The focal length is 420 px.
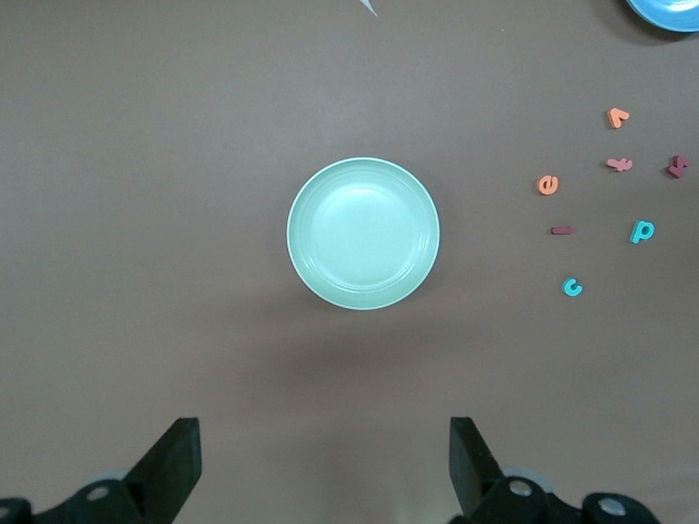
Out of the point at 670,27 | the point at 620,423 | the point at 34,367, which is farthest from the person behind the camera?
the point at 620,423

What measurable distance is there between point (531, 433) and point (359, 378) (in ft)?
0.901

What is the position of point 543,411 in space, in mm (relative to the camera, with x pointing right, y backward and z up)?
(283, -625, -214)

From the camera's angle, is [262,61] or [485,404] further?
[485,404]

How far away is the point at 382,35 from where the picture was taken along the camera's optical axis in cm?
52.8

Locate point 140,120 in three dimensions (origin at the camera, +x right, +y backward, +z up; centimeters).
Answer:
(-27.2, -53.7, 18.7)

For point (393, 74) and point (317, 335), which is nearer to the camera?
point (393, 74)

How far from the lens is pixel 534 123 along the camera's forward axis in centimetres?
55.1

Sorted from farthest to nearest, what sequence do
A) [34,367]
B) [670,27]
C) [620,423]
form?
[620,423]
[34,367]
[670,27]

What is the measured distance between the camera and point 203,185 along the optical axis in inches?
21.81

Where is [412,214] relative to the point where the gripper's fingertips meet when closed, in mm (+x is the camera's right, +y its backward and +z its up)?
(89, -395, 131)

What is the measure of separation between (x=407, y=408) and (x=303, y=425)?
15.6 cm

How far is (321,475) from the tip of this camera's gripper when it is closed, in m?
0.535

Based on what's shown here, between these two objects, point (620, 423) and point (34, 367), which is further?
point (620, 423)

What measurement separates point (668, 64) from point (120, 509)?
0.715 meters

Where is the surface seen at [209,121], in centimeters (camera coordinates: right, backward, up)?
(-18.4, -54.0, 18.6)

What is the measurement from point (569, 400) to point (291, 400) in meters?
0.411

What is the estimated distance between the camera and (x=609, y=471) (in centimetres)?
64.6

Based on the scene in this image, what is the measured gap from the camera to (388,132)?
21.60 inches

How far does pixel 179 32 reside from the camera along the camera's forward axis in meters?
0.520

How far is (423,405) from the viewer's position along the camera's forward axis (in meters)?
0.618

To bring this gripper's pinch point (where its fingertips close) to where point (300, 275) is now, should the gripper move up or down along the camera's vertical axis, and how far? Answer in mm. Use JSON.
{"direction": "up", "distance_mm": 51}

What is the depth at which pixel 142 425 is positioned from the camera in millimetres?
613

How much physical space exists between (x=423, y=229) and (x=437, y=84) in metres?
0.186

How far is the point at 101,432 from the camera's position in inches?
24.15

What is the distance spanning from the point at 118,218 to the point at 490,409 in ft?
1.928

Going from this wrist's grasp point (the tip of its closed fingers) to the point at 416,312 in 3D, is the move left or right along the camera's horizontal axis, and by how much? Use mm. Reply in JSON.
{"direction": "right", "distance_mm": 99}
